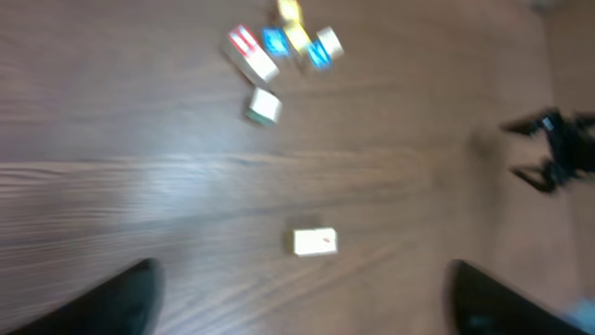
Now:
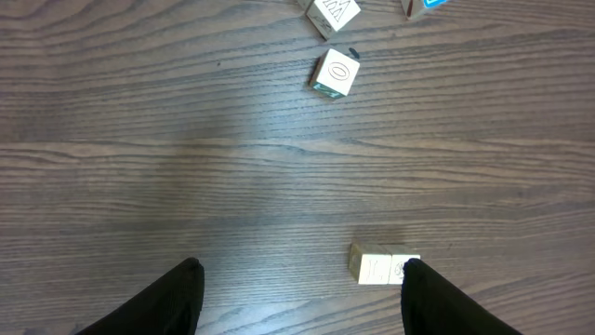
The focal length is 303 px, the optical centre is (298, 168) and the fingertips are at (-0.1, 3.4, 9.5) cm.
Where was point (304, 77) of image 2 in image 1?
[240, 110]
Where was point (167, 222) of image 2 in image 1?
[139, 224]
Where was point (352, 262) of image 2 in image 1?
[288, 242]
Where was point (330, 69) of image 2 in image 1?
[261, 102]
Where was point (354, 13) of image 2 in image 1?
[272, 68]
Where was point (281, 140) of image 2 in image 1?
[227, 154]
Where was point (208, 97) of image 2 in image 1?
[170, 123]
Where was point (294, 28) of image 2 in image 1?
[230, 77]
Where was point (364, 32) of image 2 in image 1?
[278, 81]
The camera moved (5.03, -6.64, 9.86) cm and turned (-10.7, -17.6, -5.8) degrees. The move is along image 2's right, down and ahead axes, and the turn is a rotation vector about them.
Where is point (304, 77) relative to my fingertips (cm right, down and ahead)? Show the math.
Same point in image 1: (240, 110)
Lens distortion: small
Without the rotation = (240, 110) rotated by (10.7, 17.6, 5.8) degrees = (343, 48)
Disparity in x = 343 - 304 = 39 px
Pixels from centre = 343 - 298 = 45 px
Depth = (focal length * move right - pixels from centre * move ahead) / disparity = (303 * 5.03 - 45 * 9.86) / 39 = (1524.09 - 443.7) / 39 = 1080.39 / 39 = 27.7 cm
Right of the camera = (x - centre x) * depth / focal length = (304 - 298) * 27.7 / 303 = 0.5 cm
Down from the camera = (y - centre y) * depth / focal length = (77 - 168) * 27.7 / 303 = -8.3 cm
Offset = (right, down, depth) - fingertips = (0.5, -8.3, 27.7) - (-0.1, 3.4, 9.5) = (0.6, -11.7, 18.2) cm
Between the fingers? no
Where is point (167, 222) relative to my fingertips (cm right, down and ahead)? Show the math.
Same point in image 1: (139, 224)
Lens distortion: small
Without the rotation = (139, 224) rotated by (10.7, 17.6, 5.8) degrees = (244, 154)
Disparity in x = 244 - 167 = 77 px
Pixels from centre = 244 - 298 = -54 px
Depth = (focal length * move right - pixels from centre * move ahead) / disparity = (303 * 5.03 - (-54) * 9.86) / 77 = (1524.09 - (-532.44)) / 77 = 2056.53 / 77 = 26.7 cm
Right of the camera = (x - centre x) * depth / focal length = (167 - 298) * 26.7 / 303 = -11.5 cm
Down from the camera = (y - centre y) * depth / focal length = (222 - 168) * 26.7 / 303 = 4.8 cm
Offset = (right, down, depth) - fingertips = (-11.5, 4.8, 26.7) - (-0.1, 3.4, 9.5) = (-11.4, 1.4, 17.2) cm
Between the fingers? no
